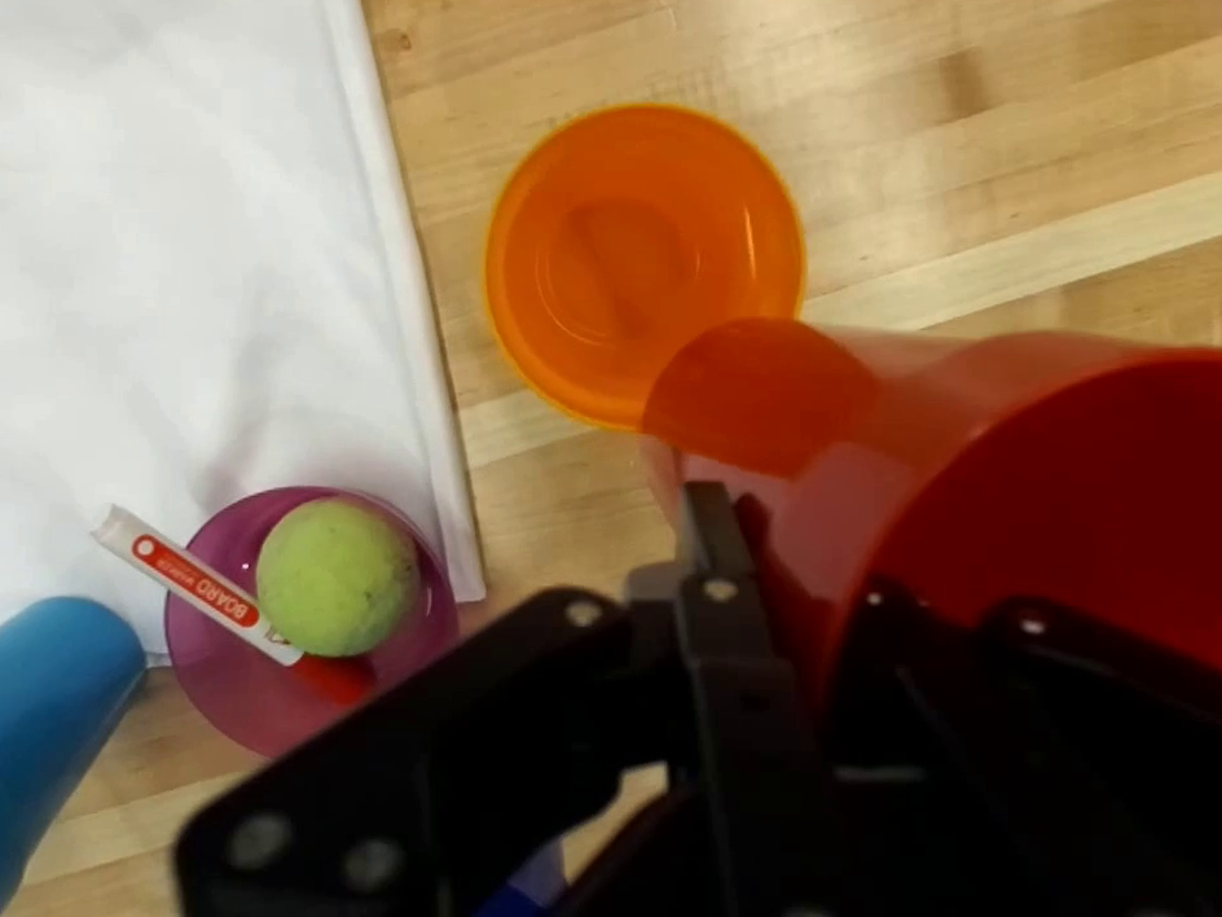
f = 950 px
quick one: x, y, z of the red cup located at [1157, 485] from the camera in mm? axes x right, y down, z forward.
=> (107, 6, 174)
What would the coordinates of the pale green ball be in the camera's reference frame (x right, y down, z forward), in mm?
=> (-89, 51, 363)
